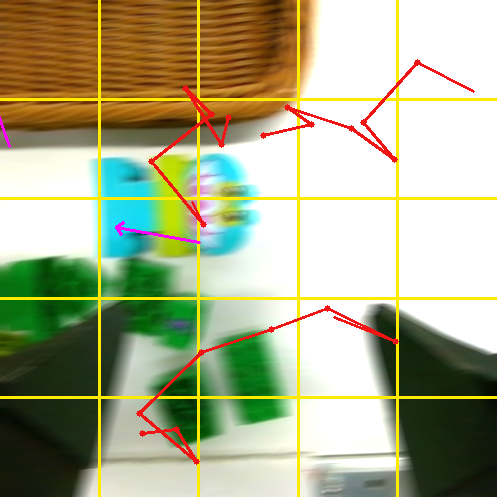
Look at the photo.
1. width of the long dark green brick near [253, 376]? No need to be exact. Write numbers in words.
Thirty-one millimetres
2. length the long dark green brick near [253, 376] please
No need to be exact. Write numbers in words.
Sixty-four millimetres
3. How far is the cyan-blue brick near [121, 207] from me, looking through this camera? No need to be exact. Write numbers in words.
Two hundred fifty-seven millimetres
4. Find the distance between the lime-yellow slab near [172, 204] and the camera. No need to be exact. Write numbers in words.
Two hundred fifty-four millimetres
